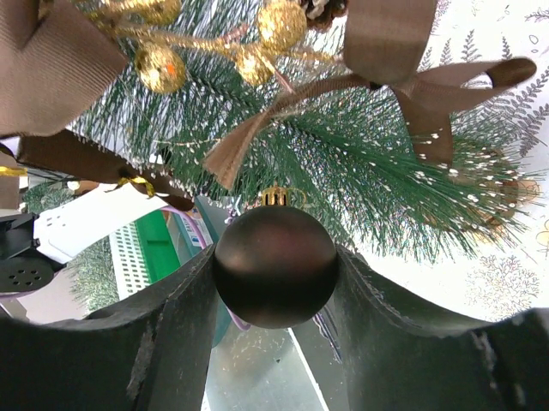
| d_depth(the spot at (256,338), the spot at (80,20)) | 44.5cm |
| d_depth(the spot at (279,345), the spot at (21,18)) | 39.7cm |
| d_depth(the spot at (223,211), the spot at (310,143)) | 44.0cm |
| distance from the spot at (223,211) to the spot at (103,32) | 54.1cm |
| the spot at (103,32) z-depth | 9.1cm |
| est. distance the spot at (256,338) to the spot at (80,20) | 51.3cm |
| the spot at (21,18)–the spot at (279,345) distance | 47.1cm |
